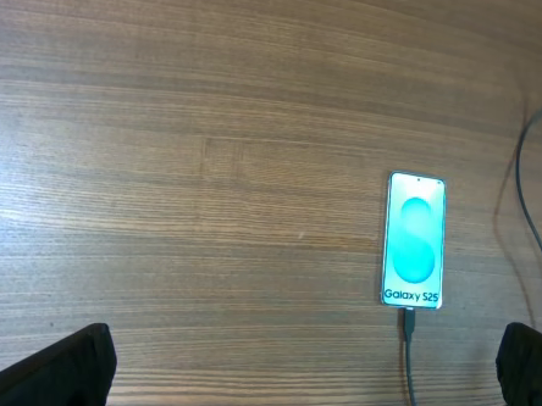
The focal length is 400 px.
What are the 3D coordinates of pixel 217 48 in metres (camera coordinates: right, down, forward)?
(-0.055, -0.163, 0.423)

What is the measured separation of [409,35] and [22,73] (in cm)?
41.4

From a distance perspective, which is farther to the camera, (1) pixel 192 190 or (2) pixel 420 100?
(2) pixel 420 100

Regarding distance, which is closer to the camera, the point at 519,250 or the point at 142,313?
the point at 142,313

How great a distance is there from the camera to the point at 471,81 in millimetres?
474

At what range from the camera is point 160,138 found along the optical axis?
1.313ft

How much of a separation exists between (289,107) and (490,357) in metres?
0.36

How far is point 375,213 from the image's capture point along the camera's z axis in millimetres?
427

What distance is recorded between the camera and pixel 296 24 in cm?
44.3

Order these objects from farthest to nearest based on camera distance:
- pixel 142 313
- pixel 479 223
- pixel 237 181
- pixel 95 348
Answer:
pixel 479 223
pixel 237 181
pixel 142 313
pixel 95 348

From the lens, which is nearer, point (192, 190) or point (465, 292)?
point (192, 190)

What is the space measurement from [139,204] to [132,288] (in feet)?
0.26

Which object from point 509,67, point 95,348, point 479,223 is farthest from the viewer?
point 509,67

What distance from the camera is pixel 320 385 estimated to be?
0.39 meters

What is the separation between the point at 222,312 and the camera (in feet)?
1.26

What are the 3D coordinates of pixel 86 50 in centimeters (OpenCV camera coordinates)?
(-17.8, -14.8, 40.1)

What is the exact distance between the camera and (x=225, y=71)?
421 mm

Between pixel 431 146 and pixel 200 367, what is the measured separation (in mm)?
345

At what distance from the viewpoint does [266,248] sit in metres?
0.40

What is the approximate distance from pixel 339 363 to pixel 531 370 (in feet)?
1.14

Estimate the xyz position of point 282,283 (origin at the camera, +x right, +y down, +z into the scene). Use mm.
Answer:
(12, 81, 399)

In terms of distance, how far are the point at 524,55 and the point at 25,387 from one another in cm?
61.4

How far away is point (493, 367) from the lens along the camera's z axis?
426 millimetres
